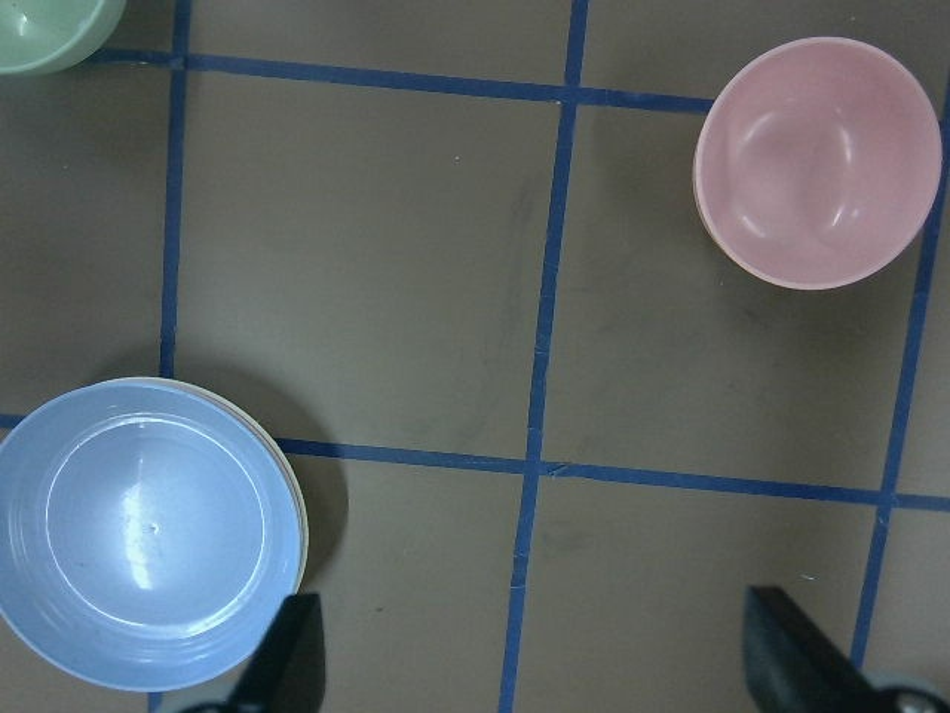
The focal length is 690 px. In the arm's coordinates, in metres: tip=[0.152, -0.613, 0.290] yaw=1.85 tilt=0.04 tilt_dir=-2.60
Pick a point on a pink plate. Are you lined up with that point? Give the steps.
Pink plate: pixel (817, 170)
Where the gripper would land: (502, 413)
Offset right in the image ≈ 0.195 m
Offset up in the image ≈ 0.150 m
Image right, in the arm's axes = (cos(yaw), sin(yaw)) = (cos(1.85), sin(1.85)) = (-0.276, 0.961)
Image up, in the arm's axes = (-sin(yaw), cos(yaw)) = (-0.961, -0.276)
Move = offset right * image right + offset up * image up = 0.195 * (-0.276, 0.961) + 0.150 * (-0.961, -0.276) = (-0.198, 0.146) m
Goal = tip + move = (0.152, -0.613) + (-0.198, 0.146) = (-0.046, -0.467) m
Length of the move = sqrt((-0.198)^2 + 0.146^2) = 0.246 m
Lined up (within 0.02 m)? 0.246 >= 0.02, so no
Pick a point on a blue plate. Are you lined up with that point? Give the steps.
Blue plate: pixel (153, 548)
Where the gripper would land: (502, 413)
Offset right in the image ≈ -0.236 m
Offset up in the image ≈ -0.087 m
Image right, in the arm's axes = (cos(yaw), sin(yaw)) = (cos(1.85), sin(1.85)) = (-0.276, 0.961)
Image up, in the arm's axes = (-sin(yaw), cos(yaw)) = (-0.961, -0.276)
Move = offset right * image right + offset up * image up = -0.236 * (-0.276, 0.961) + (-0.087) * (-0.961, -0.276) = (0.149, -0.203) m
Goal = tip + move = (0.152, -0.613) + (0.149, -0.203) = (0.301, -0.816) m
Length of the move = sqrt(0.149^2 + (-0.203)^2) = 0.252 m
Lined up (within 0.02 m)? 0.252 >= 0.02, so no
